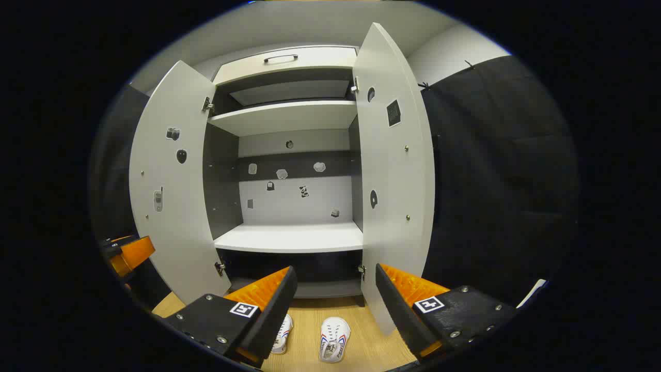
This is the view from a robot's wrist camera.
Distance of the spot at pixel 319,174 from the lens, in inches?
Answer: 25.0 in.
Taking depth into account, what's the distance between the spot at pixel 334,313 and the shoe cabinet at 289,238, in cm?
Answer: 34.4 cm.
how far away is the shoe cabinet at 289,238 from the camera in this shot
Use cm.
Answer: 44.5 cm.
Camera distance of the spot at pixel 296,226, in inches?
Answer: 22.4 in.
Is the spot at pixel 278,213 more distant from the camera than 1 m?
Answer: No.
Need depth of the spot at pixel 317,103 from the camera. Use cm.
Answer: 39.4 cm.
